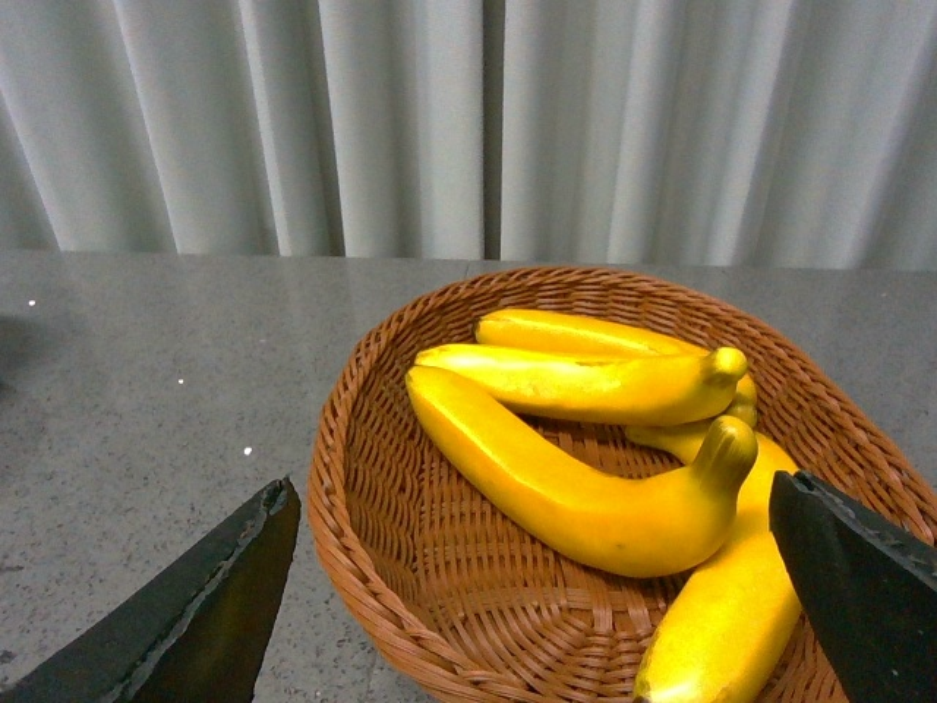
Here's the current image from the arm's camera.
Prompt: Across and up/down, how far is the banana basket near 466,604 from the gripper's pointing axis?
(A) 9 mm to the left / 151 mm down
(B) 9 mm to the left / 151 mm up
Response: (A)

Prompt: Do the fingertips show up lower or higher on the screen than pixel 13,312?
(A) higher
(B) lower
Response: (B)

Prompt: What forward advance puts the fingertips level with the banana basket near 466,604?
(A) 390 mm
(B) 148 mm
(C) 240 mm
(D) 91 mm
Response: (D)

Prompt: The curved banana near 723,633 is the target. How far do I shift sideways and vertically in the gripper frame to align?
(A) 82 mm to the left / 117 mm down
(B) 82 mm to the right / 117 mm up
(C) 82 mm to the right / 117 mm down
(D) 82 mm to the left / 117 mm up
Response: (C)

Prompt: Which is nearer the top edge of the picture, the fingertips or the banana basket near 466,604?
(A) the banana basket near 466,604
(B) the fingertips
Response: (B)

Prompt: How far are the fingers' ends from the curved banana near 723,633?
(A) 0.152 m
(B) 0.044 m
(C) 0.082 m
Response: (A)

